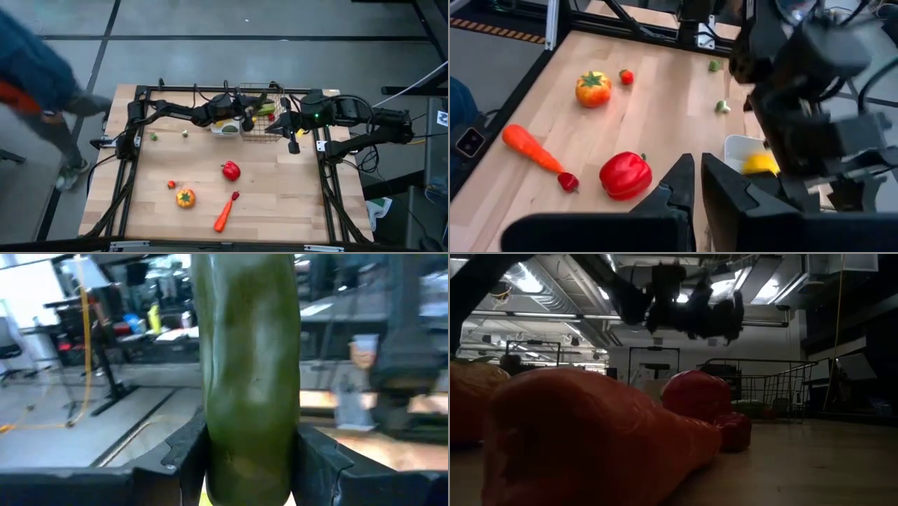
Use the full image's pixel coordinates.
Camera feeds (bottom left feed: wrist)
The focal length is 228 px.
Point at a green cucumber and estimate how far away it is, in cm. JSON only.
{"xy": [249, 359], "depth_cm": 7.5}
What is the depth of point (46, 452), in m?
1.89
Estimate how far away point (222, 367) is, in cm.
7.6
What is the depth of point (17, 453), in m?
1.91
